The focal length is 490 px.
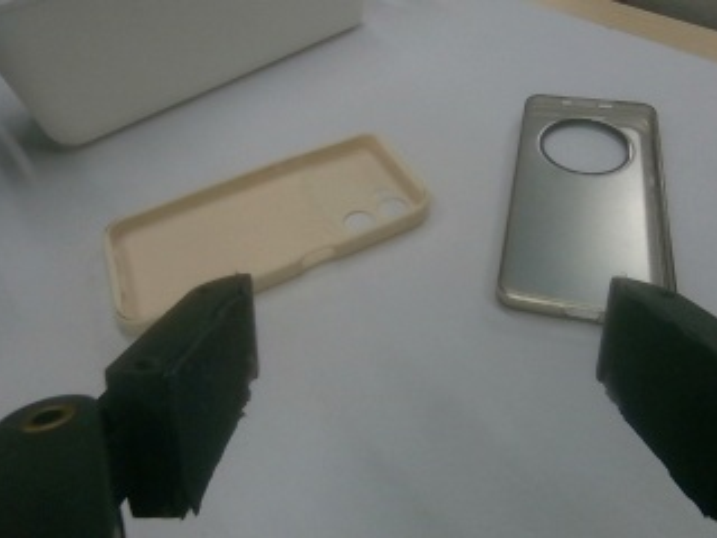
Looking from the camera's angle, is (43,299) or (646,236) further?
(43,299)

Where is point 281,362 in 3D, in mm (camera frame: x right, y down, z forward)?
(-34, 41, 217)

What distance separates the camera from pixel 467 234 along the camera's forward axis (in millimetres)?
250

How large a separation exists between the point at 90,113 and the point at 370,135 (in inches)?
7.15

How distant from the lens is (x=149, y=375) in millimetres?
65

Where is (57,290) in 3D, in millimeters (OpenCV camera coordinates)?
(-154, 11, 257)

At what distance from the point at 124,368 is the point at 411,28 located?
0.393 m

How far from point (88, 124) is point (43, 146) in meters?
0.040

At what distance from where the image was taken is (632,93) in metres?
0.306

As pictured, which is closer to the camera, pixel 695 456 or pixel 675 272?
pixel 695 456

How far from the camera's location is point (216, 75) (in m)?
0.354

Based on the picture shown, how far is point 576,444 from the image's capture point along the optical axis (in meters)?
0.178

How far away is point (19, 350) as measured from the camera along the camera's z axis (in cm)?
23.6

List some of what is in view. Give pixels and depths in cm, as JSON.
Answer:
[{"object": "beige phone case", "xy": [263, 220], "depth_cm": 27.1}, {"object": "long white bin", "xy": [155, 57], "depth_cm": 32.4}, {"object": "grey phone case", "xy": [585, 202], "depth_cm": 25.2}]

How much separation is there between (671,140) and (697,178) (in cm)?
3.3

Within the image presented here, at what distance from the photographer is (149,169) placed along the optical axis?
0.311m

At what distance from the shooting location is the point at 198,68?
34.5 cm

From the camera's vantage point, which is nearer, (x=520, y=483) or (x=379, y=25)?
(x=520, y=483)
